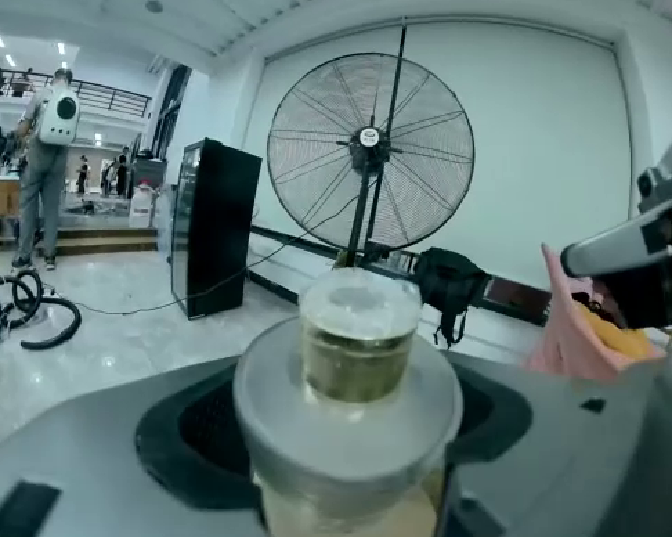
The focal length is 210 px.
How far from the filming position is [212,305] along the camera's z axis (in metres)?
1.27

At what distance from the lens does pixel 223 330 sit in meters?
1.19

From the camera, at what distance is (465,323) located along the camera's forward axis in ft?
3.66

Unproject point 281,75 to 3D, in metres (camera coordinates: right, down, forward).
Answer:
(-0.647, -2.194, 1.771)

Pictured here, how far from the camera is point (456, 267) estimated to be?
1084mm

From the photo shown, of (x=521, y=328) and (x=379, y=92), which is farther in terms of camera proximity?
(x=521, y=328)

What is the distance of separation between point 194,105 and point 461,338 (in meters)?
4.70

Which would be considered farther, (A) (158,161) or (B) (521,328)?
(A) (158,161)

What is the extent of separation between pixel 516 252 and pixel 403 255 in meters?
0.77

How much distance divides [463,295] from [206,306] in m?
1.57

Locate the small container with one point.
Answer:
(351, 371)

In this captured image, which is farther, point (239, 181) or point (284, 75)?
point (284, 75)

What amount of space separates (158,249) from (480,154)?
338.0 cm

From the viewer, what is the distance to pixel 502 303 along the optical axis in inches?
46.67

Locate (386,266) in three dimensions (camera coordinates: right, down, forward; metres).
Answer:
(0.409, -0.014, 1.663)

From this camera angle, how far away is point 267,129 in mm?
1941

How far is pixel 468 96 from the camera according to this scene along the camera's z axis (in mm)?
1001

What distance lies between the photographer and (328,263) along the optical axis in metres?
1.64
